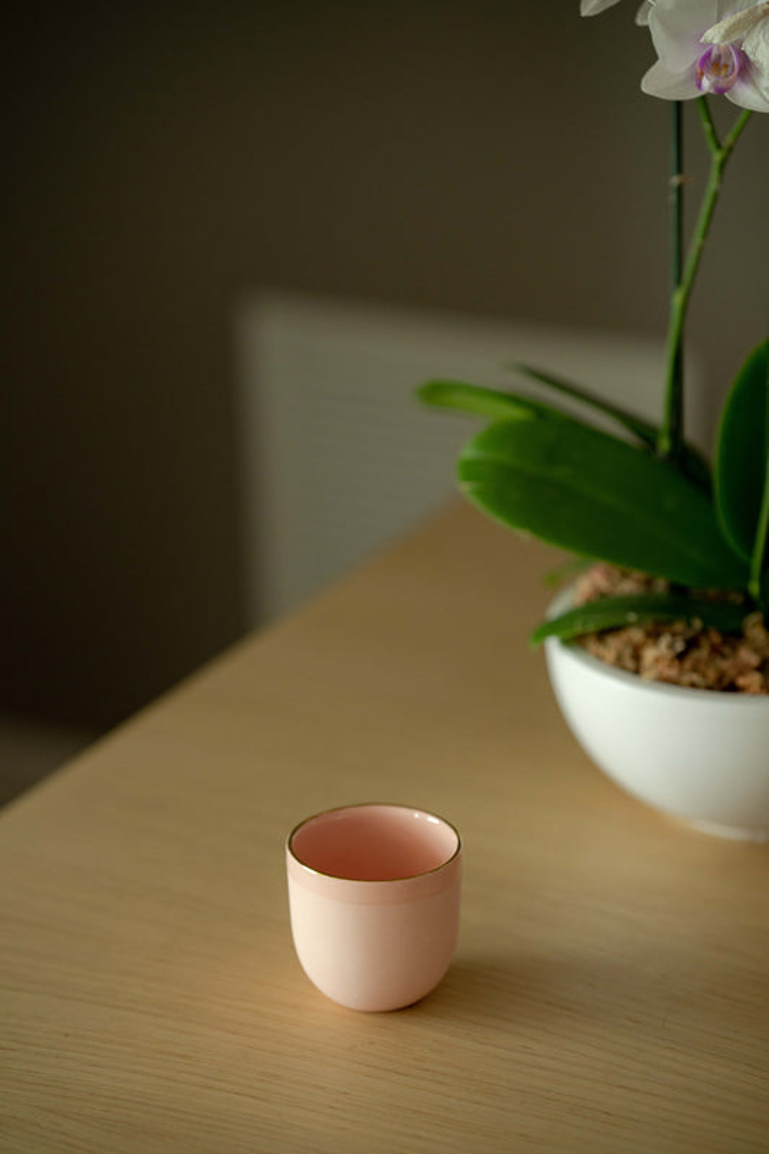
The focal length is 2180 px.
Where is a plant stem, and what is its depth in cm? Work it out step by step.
Location: (688, 279)
Endpoints: (662, 455), (706, 100)
Size in the image = sqrt((706 - 662)^2 + (455 - 100)^2) = 358 px
Real size: about 15.8 cm
Distance from the camera = focal length * real size / size in the image = 2180 * 15.8 / 358 = 96.2 cm
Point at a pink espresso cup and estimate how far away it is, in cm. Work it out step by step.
Location: (374, 902)
Endpoints: (372, 805), (377, 1009)
Size in the image = sqrt((377 - 372)^2 + (1009 - 805)^2) = 204 px
Real size: about 8.2 cm
Distance from the camera = focal length * real size / size in the image = 2180 * 8.2 / 204 = 87.6 cm
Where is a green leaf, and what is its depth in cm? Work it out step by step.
Location: (598, 501)
Endpoints: (468, 446), (745, 570)
Size in the image = sqrt((745 - 468)^2 + (570 - 446)^2) = 303 px
Real size: about 13.7 cm
Distance from the camera = focal length * real size / size in the image = 2180 * 13.7 / 303 = 98.6 cm
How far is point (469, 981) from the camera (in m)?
0.920
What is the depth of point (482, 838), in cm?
101.7
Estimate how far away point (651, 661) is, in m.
0.972
